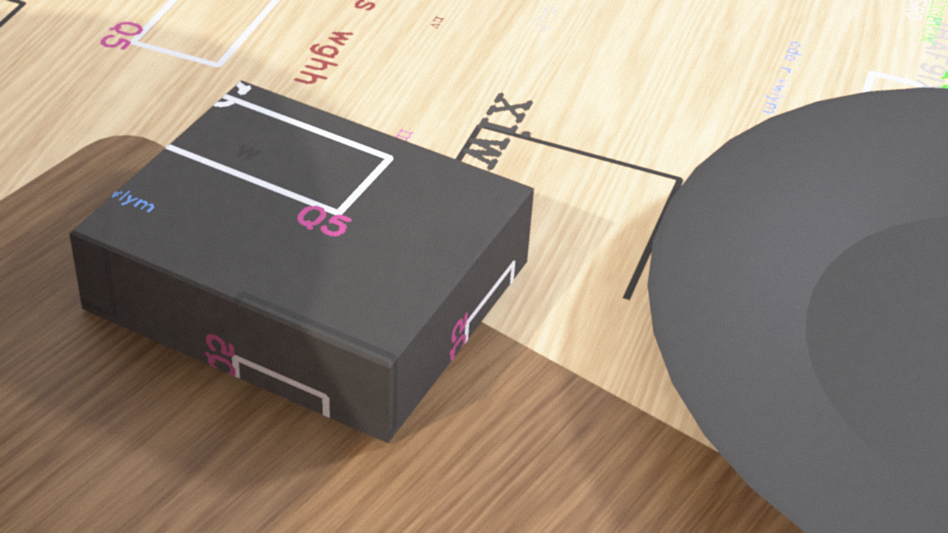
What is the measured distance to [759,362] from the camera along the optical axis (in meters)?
0.38

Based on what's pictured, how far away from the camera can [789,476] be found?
0.35 m

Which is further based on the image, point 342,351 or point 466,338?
point 466,338

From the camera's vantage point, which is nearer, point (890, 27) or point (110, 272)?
point (110, 272)

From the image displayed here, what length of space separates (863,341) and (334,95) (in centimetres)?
17.1

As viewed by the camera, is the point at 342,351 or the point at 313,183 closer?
the point at 342,351

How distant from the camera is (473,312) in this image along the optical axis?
390mm

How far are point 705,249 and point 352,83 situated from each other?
129 millimetres

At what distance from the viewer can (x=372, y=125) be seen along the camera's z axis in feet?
1.50

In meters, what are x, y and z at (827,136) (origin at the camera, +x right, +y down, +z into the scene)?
(0.098, -0.036, 0.439)

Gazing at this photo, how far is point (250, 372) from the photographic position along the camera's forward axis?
1.235 feet

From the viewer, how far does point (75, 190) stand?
1.410ft

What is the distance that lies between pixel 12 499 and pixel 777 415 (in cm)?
17.4

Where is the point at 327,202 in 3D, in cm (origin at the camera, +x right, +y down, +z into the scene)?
(-3.6, -1.6, 39.0)

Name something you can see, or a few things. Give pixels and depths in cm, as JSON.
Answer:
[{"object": "box", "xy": [306, 255], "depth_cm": 37.5}]

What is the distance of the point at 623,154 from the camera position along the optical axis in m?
0.45

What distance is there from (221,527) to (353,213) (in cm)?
8.5

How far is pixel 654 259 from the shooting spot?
39.4 cm
